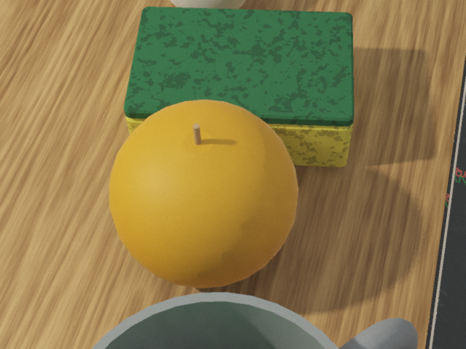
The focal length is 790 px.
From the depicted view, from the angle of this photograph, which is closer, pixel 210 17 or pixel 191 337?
pixel 191 337

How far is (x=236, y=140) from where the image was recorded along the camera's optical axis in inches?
11.81

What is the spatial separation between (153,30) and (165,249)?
0.127m

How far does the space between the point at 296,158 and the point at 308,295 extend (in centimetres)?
6.8

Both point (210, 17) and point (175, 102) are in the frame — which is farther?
point (210, 17)

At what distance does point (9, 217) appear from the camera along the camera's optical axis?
1.202 feet

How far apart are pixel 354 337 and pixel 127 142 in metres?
0.126

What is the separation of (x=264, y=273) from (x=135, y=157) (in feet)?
0.276

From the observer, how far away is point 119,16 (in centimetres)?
43.8

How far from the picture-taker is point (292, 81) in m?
0.357

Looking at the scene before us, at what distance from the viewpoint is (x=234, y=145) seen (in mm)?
298

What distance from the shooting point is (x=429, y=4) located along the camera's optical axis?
1.428 ft

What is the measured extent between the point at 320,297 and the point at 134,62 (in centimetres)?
13.7

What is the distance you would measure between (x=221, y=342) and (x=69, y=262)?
0.379 ft

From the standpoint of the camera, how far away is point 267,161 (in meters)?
0.302

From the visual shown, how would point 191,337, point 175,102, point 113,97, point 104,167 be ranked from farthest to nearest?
point 113,97, point 104,167, point 175,102, point 191,337

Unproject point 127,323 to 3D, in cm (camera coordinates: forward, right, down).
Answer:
(23.1, -3.1, 4.4)

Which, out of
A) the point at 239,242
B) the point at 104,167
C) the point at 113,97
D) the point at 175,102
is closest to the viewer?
the point at 239,242

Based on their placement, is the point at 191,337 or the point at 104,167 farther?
the point at 104,167

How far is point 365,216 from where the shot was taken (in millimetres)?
361

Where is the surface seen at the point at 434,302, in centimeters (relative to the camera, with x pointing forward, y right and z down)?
(33.5, 8.6, 5.4)

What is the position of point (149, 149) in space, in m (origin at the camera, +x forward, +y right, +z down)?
(0.301, -0.032, -0.010)

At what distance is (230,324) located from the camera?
0.815ft
